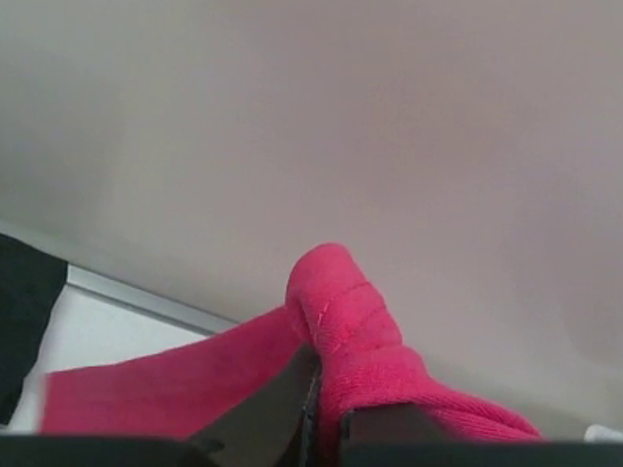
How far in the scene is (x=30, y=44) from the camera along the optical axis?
46.9cm

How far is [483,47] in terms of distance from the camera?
438 mm

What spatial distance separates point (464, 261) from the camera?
61.5 centimetres

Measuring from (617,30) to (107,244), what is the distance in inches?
19.45

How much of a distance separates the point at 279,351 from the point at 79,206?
1.627ft

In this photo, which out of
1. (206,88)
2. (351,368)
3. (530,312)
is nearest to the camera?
(351,368)

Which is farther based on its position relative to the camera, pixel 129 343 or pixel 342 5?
pixel 129 343

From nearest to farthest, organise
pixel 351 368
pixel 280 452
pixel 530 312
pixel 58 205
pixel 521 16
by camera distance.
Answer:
pixel 280 452 → pixel 351 368 → pixel 521 16 → pixel 58 205 → pixel 530 312

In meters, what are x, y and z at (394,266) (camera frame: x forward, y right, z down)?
(0.629, 0.085, 0.034)

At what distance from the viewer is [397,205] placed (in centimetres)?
56.2

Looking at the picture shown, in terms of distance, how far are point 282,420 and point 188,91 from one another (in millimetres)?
434

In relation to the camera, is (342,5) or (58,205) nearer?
(342,5)

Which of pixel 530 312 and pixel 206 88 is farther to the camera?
pixel 530 312

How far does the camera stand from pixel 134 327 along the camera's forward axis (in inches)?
25.56

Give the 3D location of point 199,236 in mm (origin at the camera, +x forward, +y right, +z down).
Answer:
(615, -108, 4)

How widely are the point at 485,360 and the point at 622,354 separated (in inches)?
6.62

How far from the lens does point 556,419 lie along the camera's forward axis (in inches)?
34.22

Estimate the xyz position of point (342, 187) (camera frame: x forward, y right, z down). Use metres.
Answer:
(0.552, 0.028, -0.040)

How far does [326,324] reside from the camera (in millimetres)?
118

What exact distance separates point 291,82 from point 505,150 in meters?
0.184

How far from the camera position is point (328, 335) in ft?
0.384

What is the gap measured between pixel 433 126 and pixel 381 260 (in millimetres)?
173

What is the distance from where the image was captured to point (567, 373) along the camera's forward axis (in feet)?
2.526
